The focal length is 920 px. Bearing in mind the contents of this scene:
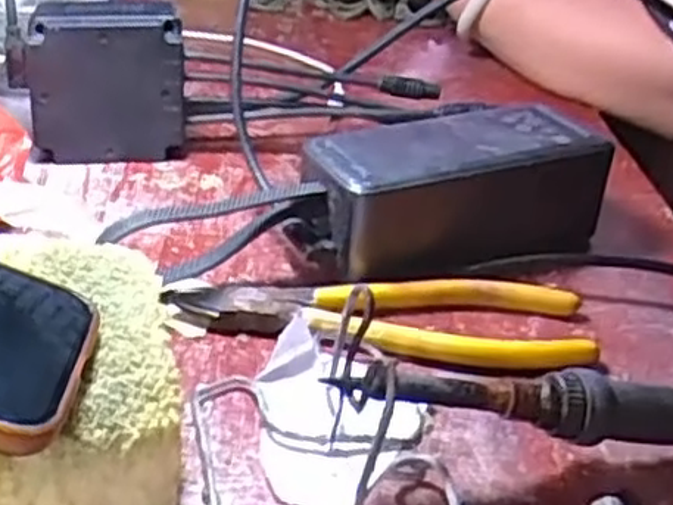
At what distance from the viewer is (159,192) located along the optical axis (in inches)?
17.70

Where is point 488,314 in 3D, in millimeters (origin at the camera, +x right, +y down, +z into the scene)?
(60, 24, 379)

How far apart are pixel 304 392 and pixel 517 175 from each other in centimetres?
13.6

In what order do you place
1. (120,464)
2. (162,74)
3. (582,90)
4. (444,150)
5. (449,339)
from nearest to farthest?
(120,464), (449,339), (444,150), (162,74), (582,90)

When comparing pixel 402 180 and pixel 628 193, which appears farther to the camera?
pixel 628 193

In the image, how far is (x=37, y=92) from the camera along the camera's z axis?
0.448 m

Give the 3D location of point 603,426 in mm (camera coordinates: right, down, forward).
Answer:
(79, 52, 293)

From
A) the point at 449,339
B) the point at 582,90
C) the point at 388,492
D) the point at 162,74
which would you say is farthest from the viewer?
the point at 582,90

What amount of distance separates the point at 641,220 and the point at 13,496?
13.05 inches

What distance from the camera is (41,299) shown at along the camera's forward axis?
0.271m

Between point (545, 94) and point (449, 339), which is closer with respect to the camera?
point (449, 339)

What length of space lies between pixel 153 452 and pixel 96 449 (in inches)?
0.66

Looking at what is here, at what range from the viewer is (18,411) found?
222 mm

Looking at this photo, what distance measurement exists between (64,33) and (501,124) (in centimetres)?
21.3

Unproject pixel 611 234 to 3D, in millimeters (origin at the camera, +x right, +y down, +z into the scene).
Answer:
(127, -9, 450)

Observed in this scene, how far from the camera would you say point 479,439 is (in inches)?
12.48

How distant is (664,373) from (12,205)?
25.4 cm

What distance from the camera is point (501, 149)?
15.60 inches

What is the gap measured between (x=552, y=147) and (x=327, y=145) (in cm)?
9.6

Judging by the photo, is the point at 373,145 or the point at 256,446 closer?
the point at 256,446

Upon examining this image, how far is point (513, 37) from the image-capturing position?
57.7 cm

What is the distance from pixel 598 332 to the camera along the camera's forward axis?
374mm

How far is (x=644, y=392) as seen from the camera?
30.0 centimetres
